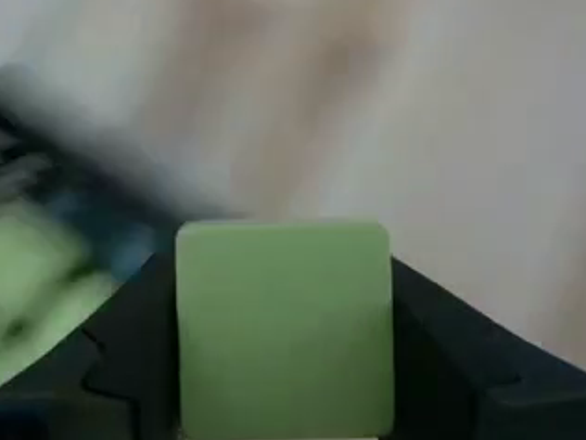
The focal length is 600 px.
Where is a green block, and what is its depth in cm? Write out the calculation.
Position in the image: (280, 283)
Endpoints: (281, 223), (288, 438)
Size in pixels = √((288 − 281)² + (438 − 223)²) = 215 px
Real size ≈ 2.9 cm
Depth = focal length × real size ÷ size in pixels = 600 × 2.9 ÷ 215 = 8.1 cm
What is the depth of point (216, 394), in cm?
8.2
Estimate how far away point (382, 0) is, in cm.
22.9
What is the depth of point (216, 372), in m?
0.082
